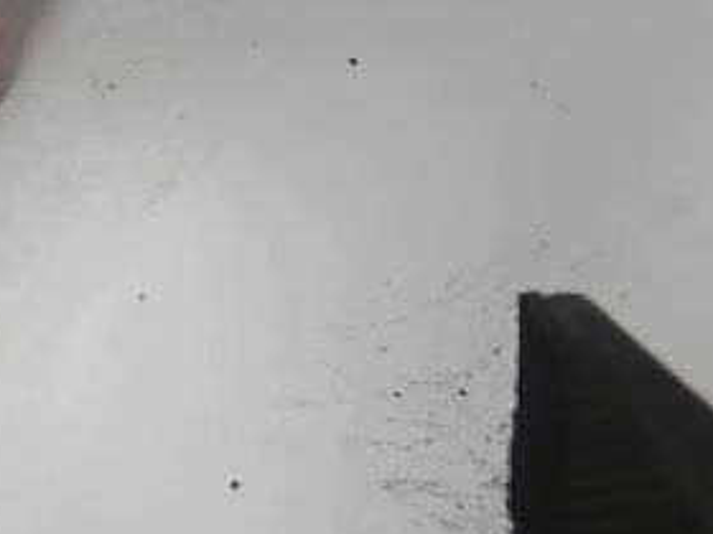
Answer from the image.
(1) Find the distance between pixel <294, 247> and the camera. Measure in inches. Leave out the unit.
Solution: 13.9
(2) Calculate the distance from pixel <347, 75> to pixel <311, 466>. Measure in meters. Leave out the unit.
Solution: 0.113
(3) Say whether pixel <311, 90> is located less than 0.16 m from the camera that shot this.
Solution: no
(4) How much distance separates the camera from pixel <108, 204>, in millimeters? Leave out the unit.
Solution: 345
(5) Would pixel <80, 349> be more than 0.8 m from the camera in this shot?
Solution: no
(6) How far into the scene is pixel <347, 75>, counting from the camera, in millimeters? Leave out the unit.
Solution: 343
